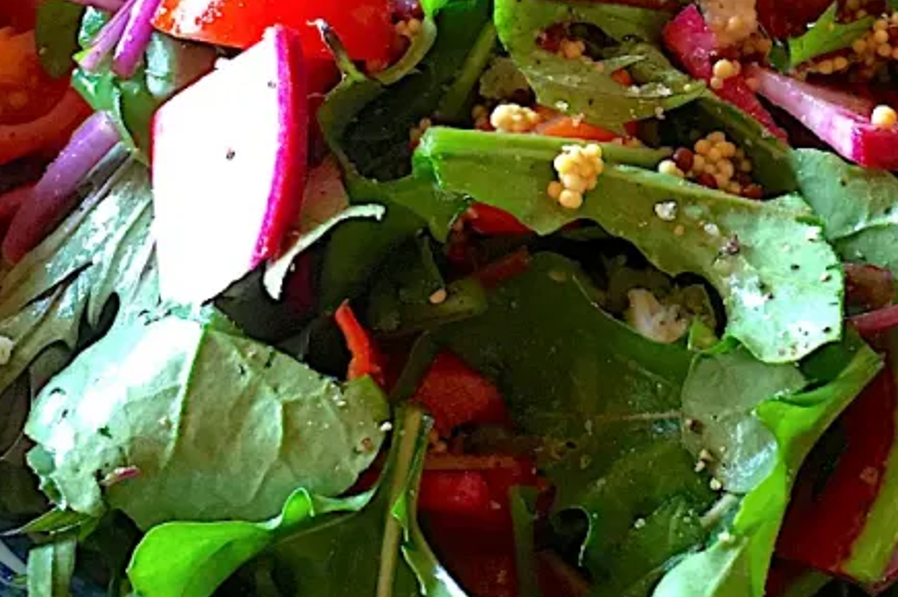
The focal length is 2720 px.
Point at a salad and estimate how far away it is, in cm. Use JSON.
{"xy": [662, 153], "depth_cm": 32.0}
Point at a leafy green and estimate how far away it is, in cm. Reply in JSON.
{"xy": [668, 231], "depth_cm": 31.0}
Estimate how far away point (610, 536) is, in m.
0.311
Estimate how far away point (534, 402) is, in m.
0.321
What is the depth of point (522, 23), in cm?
31.8
